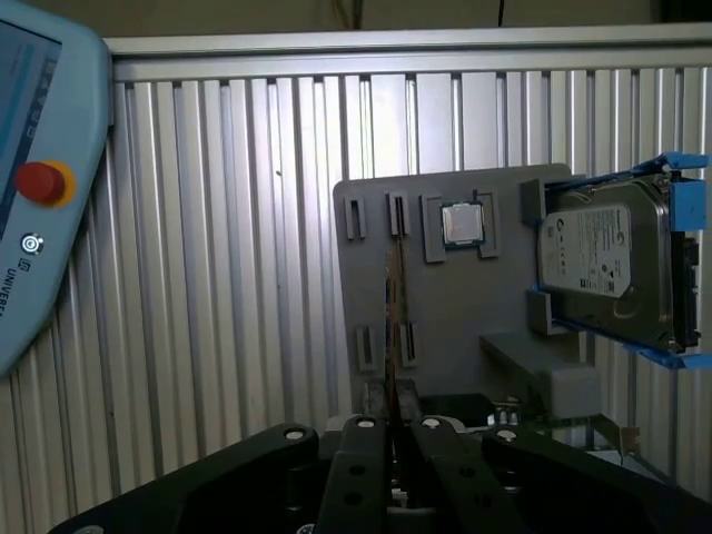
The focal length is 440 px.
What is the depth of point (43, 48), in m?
0.330
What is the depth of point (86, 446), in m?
0.391
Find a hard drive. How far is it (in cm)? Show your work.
Location: (616, 269)
Edges: (617, 178), (617, 338)
Size in pixels = 338 - 178 = 160 px
True size ≈ 10.1 cm
Distance = focal length × true size / size in pixels = 440 × 10.1 / 160 = 27.8 cm
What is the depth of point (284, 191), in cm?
37.6
